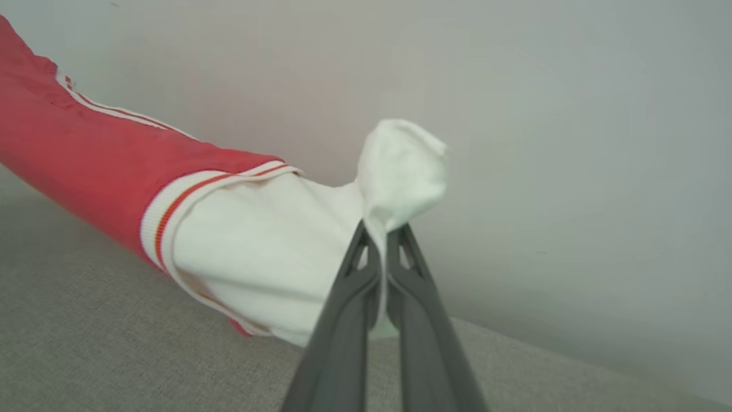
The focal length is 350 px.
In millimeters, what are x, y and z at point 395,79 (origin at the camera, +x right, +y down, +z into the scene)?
(26, -111, 298)

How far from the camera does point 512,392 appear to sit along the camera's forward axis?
229 millimetres

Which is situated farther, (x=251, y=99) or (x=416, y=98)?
(x=251, y=99)

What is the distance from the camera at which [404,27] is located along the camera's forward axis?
270mm

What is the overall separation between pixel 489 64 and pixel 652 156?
0.16m

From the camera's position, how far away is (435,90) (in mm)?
293

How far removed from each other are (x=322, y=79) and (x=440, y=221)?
0.19 meters

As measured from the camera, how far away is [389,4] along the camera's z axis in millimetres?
264

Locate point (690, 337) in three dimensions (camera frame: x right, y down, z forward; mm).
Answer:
(363, 148, 356)

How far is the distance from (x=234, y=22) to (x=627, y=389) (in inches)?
17.39

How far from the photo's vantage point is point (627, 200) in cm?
29.9

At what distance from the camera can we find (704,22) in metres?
0.21

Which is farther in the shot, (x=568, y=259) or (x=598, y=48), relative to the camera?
(x=568, y=259)

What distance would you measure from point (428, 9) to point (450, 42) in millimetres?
30

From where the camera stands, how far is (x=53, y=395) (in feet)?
0.68

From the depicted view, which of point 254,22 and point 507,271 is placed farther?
point 507,271

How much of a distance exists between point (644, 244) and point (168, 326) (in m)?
0.42

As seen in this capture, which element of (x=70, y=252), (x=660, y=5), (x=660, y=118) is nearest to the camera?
(x=660, y=5)

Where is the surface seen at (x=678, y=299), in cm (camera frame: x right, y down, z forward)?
(33.4, 10.0, 34.3)

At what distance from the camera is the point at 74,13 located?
1.179 feet

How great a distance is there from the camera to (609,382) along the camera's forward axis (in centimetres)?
24.2

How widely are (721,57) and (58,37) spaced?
63.0 cm

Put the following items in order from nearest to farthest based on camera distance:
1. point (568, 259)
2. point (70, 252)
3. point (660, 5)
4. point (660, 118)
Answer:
point (660, 5) < point (660, 118) < point (70, 252) < point (568, 259)
